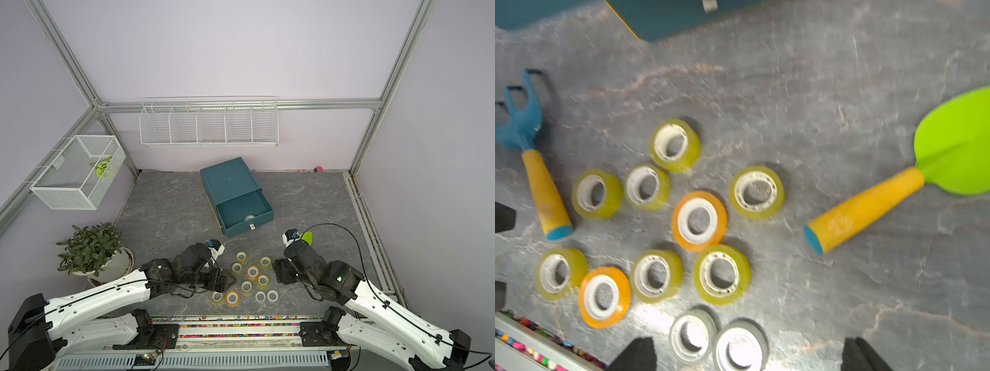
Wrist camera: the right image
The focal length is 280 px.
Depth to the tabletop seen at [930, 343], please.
21.3 cm
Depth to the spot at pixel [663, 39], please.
33.1 cm
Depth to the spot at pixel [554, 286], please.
28.6 cm
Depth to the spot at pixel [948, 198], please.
23.1 cm
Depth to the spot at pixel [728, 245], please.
26.6 cm
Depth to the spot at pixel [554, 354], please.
28.5 cm
